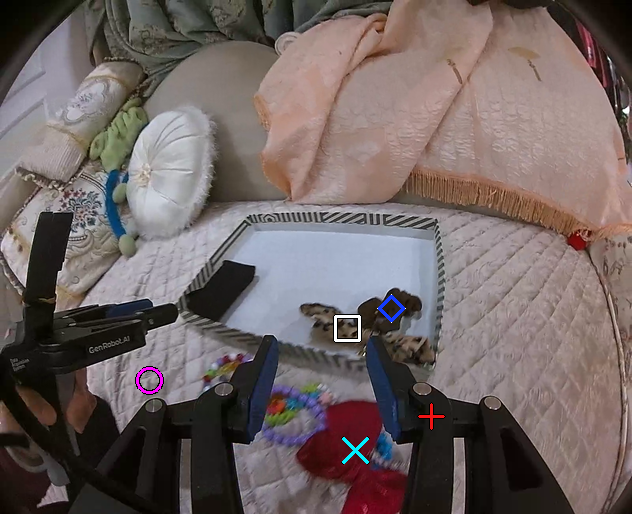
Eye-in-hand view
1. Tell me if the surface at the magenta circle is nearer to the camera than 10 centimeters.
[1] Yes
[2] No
[2] No
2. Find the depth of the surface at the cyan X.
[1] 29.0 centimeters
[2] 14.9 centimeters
[2] 14.9 centimeters
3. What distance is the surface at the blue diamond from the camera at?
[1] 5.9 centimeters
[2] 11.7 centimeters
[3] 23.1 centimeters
[3] 23.1 centimeters
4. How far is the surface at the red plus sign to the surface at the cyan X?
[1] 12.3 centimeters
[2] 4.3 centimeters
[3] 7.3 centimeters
[1] 12.3 centimeters
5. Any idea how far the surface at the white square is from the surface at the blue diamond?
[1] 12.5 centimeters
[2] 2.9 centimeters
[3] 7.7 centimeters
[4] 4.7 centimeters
[4] 4.7 centimeters
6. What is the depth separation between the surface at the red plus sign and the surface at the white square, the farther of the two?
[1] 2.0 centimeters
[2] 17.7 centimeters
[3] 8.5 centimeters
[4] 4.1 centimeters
[2] 17.7 centimeters
